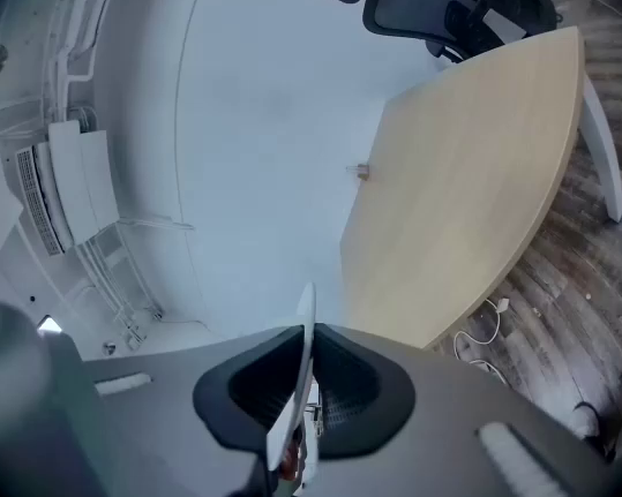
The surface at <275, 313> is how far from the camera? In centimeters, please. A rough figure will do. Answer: 198 centimeters.
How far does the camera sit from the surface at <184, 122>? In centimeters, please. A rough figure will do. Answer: 90 centimeters.
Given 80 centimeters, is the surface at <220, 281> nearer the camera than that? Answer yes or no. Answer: No.
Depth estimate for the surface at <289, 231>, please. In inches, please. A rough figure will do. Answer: 52 inches.
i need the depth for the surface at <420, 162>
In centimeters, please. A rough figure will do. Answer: 44 centimeters.
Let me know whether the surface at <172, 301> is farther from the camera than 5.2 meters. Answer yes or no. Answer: No.
